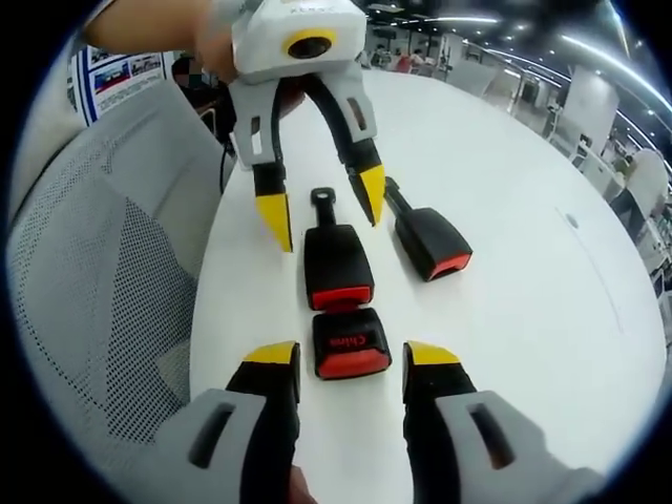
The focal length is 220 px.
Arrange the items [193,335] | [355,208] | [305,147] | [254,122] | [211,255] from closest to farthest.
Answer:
[254,122] < [193,335] < [211,255] < [355,208] < [305,147]

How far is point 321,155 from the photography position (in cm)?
33.8

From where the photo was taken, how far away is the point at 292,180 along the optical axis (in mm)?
293

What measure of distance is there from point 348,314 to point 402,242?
0.103 metres

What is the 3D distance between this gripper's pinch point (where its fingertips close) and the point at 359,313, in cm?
3.4

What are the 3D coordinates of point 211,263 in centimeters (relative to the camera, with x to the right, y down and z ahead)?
(-13.6, 1.1, 20.3)

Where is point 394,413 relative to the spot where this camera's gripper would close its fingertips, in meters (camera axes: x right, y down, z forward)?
(0.034, 0.056, 0.003)

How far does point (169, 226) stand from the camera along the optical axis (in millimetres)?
193

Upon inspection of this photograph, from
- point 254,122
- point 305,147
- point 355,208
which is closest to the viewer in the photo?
point 254,122

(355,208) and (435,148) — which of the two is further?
(435,148)

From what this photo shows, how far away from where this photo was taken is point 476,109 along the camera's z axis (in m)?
0.618

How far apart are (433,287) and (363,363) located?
106mm

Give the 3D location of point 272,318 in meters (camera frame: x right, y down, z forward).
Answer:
(-0.058, 0.055, 0.173)

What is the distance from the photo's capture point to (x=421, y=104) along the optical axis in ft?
1.793

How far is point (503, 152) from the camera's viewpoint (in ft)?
1.316

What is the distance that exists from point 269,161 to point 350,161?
0.197 ft

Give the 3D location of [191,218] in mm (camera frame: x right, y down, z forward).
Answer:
(-185, -41, 227)

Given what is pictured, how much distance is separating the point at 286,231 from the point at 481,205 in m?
0.283

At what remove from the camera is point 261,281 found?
19.4 centimetres

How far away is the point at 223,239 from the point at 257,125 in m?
0.142

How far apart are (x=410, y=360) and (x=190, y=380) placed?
6.69 inches

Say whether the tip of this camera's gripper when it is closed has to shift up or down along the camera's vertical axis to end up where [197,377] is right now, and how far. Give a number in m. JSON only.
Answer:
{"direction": "down", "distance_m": 0.040}

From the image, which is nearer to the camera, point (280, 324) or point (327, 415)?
point (327, 415)

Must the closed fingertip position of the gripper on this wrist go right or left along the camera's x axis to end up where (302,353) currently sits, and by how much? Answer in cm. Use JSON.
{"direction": "left", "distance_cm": 3.4}

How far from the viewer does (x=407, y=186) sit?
0.946ft

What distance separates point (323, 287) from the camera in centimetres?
15.8

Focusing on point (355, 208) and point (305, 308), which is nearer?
point (305, 308)
